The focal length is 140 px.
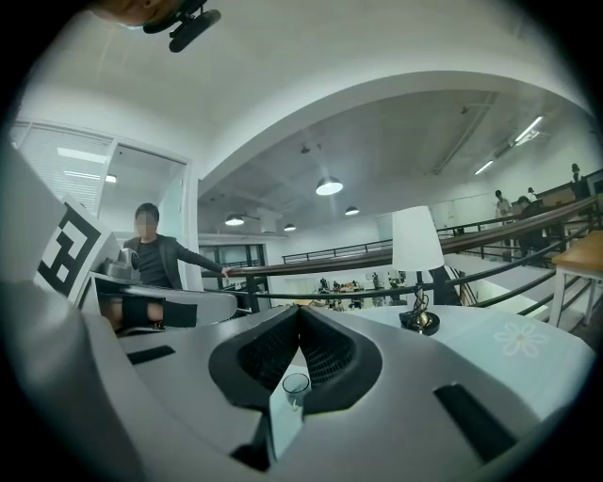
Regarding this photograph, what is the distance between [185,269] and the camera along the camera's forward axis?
125.4 cm

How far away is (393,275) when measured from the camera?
5.066 meters

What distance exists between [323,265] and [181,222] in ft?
5.100

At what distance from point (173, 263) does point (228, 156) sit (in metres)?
1.168

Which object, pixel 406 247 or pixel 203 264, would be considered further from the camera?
pixel 203 264

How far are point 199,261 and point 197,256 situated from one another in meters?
0.051

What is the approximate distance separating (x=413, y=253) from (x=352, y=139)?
3.252m

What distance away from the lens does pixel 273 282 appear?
6760mm

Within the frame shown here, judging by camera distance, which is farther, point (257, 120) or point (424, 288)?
point (257, 120)

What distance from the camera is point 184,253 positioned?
1.147 meters

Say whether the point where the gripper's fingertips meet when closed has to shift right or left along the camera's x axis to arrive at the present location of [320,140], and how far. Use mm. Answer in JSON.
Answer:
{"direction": "right", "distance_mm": 402}

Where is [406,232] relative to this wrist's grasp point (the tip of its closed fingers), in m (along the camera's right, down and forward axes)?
(0.296, -0.070, 0.235)

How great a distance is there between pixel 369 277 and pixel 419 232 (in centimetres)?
591.6

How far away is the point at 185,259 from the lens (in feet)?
3.781

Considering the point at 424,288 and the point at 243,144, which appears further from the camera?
the point at 243,144

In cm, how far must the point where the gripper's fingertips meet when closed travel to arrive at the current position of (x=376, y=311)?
58.5

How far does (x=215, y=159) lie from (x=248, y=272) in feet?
4.472

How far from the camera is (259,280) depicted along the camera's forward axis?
6.186 metres

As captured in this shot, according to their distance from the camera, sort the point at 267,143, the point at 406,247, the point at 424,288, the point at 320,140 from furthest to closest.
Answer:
the point at 320,140, the point at 267,143, the point at 424,288, the point at 406,247

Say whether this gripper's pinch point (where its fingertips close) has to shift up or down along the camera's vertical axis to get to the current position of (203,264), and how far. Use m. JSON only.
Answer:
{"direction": "down", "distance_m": 0.197}

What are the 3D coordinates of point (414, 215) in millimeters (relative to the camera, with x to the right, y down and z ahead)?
(304, -65, 325)

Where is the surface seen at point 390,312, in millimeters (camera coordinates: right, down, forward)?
(359, 295, 485)

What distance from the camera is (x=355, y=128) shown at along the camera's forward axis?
229.9cm

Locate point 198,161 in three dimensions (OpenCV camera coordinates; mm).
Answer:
(-1330, -1003, 1469)

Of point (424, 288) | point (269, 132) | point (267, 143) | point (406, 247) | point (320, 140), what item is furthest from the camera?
point (320, 140)

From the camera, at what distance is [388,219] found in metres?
5.015

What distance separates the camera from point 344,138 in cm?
257.5
